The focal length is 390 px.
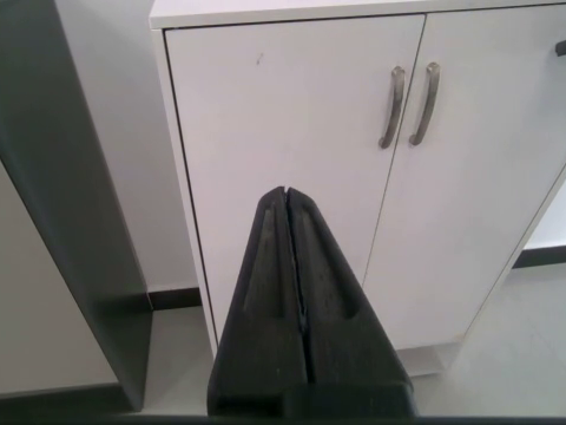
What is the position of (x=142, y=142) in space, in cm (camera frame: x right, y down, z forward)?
(-19.6, -9.7, 52.7)

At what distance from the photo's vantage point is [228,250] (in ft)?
1.31

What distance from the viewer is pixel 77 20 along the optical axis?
1.389 ft

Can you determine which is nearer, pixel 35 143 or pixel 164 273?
pixel 35 143

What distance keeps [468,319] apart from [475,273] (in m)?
0.10

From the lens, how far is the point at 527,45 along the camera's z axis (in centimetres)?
31.9

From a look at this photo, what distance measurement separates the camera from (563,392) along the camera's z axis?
0.66 m

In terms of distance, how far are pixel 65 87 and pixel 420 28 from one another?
370 millimetres

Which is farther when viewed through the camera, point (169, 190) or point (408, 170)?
point (169, 190)

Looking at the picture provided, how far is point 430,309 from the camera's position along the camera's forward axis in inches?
21.19

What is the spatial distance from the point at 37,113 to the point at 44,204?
86mm

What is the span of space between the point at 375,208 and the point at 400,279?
131 millimetres

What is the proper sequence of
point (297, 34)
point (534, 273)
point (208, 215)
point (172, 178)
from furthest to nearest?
point (534, 273)
point (172, 178)
point (208, 215)
point (297, 34)

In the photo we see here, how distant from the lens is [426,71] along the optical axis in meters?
0.32

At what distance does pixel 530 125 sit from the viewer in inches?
14.56

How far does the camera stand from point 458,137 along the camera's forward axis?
0.36 metres

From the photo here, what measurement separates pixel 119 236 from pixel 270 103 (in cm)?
38.0

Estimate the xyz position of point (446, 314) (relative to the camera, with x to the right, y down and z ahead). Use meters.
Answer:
(0.226, 0.143, 0.554)

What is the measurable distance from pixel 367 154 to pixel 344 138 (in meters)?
0.03

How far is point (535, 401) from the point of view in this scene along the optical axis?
0.64m

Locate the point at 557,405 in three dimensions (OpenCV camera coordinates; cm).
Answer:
(43.3, 30.7, 64.1)

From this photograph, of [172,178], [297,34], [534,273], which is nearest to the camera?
[297,34]

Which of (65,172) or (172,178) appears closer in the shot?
(65,172)
